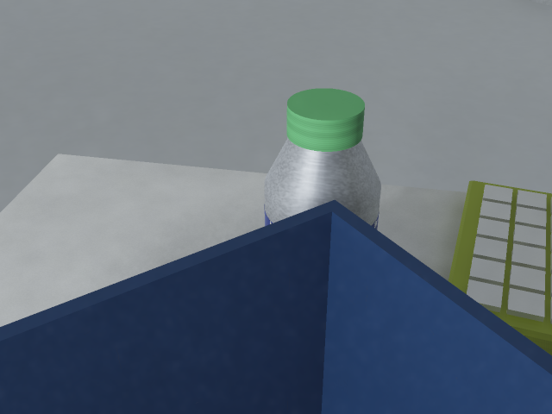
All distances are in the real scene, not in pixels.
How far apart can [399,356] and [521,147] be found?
6.233 ft

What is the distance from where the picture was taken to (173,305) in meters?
0.165

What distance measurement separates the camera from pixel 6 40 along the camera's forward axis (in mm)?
2751

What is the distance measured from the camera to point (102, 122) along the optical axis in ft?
6.848

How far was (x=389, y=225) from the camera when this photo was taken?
1.271 ft

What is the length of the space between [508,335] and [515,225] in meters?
0.231

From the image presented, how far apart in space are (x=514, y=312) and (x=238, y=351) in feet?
0.542

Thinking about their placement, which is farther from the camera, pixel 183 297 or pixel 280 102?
pixel 280 102

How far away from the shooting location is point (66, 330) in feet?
0.491

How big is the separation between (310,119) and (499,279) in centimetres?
14.1

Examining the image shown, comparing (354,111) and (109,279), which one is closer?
(354,111)

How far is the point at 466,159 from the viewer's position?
1872mm

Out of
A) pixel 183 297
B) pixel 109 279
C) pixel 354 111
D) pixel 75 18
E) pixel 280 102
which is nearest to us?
pixel 183 297

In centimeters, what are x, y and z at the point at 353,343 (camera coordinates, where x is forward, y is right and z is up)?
(19.6, 2.3, -4.1)

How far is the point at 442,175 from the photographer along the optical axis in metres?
1.799

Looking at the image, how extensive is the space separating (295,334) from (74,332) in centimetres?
7.2

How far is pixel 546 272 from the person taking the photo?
0.328m

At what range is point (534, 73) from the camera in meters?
2.420

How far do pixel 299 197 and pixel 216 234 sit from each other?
0.136 m

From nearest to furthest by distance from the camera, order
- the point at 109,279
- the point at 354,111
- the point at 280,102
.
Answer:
the point at 354,111, the point at 109,279, the point at 280,102

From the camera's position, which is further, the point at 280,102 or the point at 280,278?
the point at 280,102

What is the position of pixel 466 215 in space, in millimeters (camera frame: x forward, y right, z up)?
(371, 108, -5)

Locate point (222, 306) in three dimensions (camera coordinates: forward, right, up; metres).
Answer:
(0.176, -0.014, -0.027)
